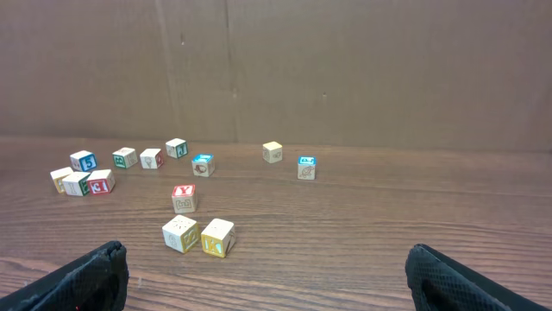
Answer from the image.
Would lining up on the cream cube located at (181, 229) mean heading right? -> Nope.
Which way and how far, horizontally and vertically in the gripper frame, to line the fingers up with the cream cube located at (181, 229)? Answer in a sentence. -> Aligning the claw with the cream cube located at (181, 229) in the tool frame takes 112 mm left and 150 mm down.
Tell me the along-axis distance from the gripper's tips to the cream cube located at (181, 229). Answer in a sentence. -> For the fingertips to be even with the cream cube located at (181, 229), the arm must advance 195 mm.
